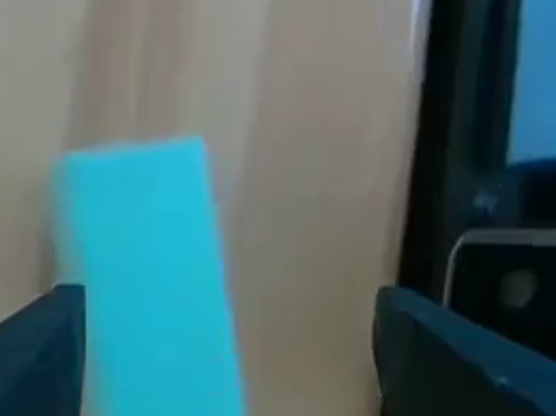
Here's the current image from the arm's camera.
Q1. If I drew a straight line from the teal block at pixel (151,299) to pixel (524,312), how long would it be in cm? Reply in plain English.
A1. Straight line: 9.3cm.

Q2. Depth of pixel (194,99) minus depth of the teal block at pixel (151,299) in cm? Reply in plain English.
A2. Pixel (194,99) sits 4.0cm further back.

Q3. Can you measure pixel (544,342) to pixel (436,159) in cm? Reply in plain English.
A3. About 6.5cm apart.

